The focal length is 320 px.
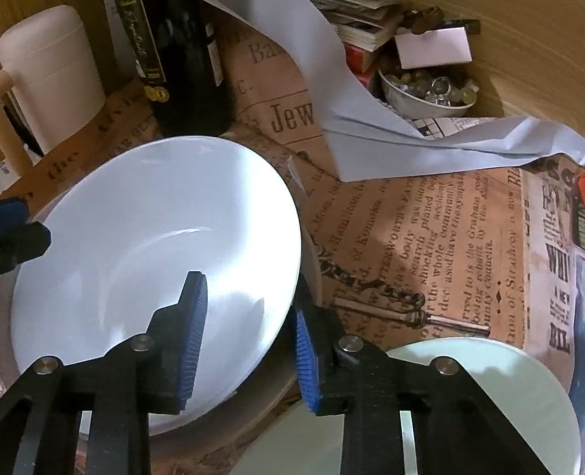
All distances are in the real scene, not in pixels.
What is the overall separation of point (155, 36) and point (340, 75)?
0.159m

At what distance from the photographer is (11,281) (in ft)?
0.373

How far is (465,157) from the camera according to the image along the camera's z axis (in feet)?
0.838

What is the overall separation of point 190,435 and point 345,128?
0.813 ft

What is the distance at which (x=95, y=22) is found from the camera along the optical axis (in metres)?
0.222

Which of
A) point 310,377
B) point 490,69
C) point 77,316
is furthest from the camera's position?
point 490,69

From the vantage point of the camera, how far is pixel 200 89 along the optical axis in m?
0.232

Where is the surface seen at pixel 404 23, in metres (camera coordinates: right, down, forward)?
(0.115, -0.195, 0.239)

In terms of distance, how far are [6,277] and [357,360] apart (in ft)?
0.528

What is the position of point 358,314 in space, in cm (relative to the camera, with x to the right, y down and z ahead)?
(3.9, 4.4, 17.9)

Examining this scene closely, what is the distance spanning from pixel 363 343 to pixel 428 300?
0.399 ft

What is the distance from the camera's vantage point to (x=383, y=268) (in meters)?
0.197

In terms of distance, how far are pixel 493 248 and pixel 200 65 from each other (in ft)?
0.880

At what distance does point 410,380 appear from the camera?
0.070 m

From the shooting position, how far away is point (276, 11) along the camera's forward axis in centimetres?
21.1

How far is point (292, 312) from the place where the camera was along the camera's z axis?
0.104 meters

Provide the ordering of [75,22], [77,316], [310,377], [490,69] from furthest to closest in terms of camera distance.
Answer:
1. [490,69]
2. [75,22]
3. [77,316]
4. [310,377]

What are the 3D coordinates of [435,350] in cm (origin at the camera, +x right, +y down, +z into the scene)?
(6.6, 5.1, 12.8)

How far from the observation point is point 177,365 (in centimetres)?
6.9

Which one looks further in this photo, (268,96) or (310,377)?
(268,96)

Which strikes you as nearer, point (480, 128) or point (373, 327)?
point (373, 327)

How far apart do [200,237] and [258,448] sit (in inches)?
4.08
